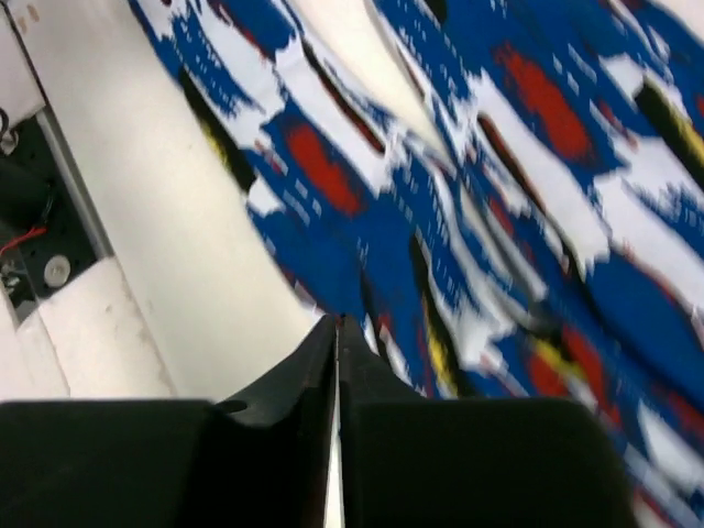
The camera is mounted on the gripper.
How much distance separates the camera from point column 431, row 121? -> 35.8 centimeters
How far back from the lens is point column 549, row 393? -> 29.0 centimeters
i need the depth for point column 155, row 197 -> 41.3 centimeters
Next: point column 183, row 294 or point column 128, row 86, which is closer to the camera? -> Point column 183, row 294
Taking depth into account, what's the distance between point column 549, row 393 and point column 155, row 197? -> 37.6 centimeters
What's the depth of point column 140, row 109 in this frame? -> 43.8 centimeters
